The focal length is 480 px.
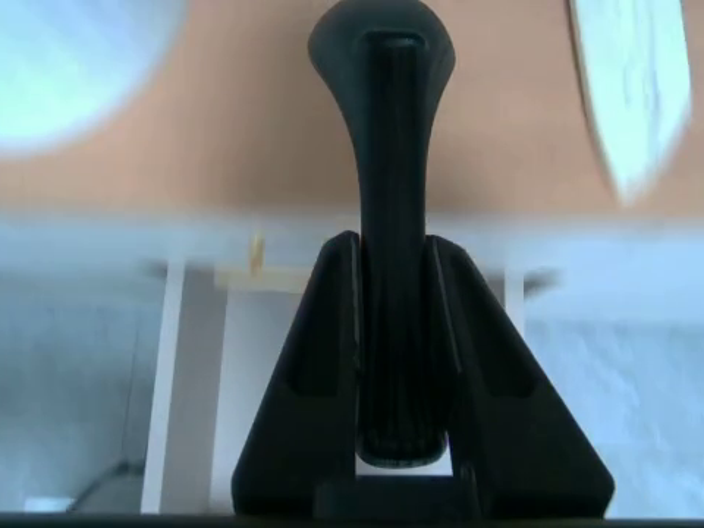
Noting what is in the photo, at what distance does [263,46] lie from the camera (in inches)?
8.37

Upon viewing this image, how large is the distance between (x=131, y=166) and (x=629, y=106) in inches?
8.15

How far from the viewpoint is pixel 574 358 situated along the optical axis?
85.9cm

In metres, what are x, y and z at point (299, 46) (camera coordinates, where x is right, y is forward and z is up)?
(-0.023, 0.212, 0.096)

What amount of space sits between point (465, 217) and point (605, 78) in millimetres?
80

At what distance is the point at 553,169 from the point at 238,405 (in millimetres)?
460

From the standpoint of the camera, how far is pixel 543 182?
0.634 feet

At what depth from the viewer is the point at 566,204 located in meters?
0.191

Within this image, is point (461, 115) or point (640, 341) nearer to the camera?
point (461, 115)

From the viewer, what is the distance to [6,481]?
3.134 ft

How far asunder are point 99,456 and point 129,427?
0.085 m

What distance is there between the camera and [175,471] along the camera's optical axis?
0.441 metres

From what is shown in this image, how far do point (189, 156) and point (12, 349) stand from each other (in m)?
1.008

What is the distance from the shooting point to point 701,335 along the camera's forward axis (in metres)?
0.845

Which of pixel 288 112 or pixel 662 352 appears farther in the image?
pixel 662 352

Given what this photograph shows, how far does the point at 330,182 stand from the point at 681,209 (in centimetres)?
14.1

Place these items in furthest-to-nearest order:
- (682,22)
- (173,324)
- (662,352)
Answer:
(662,352)
(173,324)
(682,22)

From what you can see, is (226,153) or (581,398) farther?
(581,398)

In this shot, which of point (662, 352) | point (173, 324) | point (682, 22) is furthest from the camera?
point (662, 352)

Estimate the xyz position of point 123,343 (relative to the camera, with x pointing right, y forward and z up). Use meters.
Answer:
(-0.447, 0.944, -0.157)

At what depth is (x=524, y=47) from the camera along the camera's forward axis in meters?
0.206

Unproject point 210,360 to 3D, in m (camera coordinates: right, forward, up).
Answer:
(-0.152, 0.518, -0.103)

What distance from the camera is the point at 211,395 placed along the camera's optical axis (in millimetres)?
527
